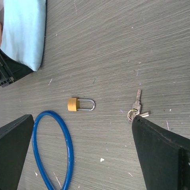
If you compare the padlock at pixel (74, 104) and the key at pixel (136, 103), the one nearest the gripper jaws is the key.
